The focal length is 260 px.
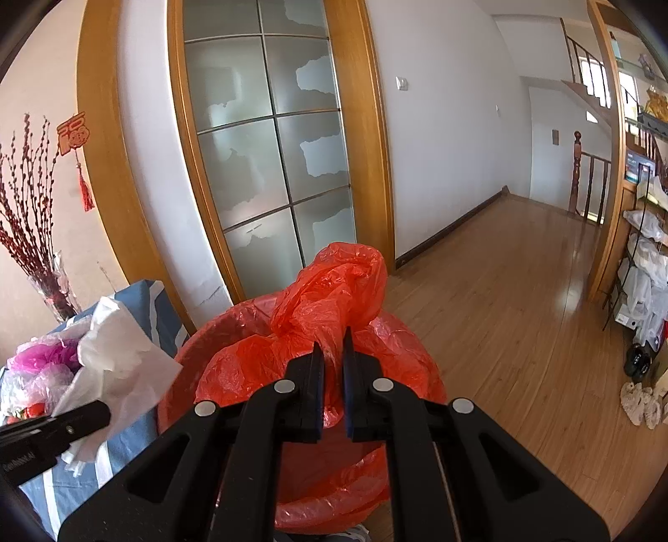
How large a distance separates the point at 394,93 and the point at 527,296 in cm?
147.9

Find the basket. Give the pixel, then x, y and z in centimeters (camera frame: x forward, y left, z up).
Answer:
[175, 400], at (21.4, 17.0, -14.0)

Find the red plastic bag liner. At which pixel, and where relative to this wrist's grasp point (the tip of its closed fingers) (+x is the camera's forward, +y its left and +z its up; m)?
(334, 288), offset (-0.009, 0.001, 0.029)

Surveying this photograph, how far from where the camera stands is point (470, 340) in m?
1.117

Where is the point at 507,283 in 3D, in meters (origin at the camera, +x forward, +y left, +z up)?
(1.420, -1.145, -0.081)

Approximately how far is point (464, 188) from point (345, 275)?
95.06 inches

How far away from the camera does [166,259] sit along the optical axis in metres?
0.806

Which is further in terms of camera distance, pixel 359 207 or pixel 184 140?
pixel 359 207

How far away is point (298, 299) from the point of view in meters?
0.125

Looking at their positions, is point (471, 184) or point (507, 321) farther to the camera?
point (471, 184)

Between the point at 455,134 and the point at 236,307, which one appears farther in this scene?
the point at 455,134

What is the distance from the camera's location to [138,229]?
0.687 meters

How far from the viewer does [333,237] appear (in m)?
1.681

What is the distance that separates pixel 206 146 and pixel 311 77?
0.722 m

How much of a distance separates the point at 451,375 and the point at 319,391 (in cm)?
111.6

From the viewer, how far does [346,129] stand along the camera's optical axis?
54.77 inches

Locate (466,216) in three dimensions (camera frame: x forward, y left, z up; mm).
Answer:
(2236, -1288, 535)

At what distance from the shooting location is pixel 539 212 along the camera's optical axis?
2.404 metres

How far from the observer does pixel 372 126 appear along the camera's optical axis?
4.050ft
